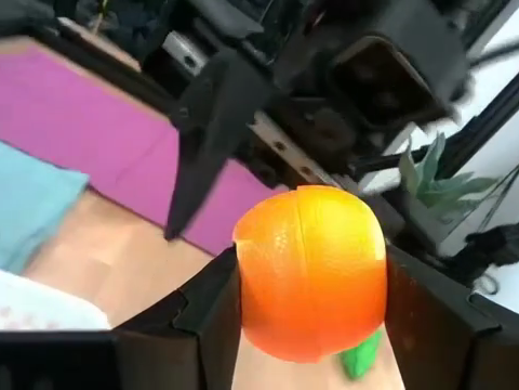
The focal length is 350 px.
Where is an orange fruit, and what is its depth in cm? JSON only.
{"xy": [308, 238], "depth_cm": 8.7}
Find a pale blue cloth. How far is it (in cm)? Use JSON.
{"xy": [1, 196], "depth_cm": 29.4}
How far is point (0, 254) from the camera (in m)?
0.255
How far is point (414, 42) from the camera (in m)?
0.149
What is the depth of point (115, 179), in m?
0.398
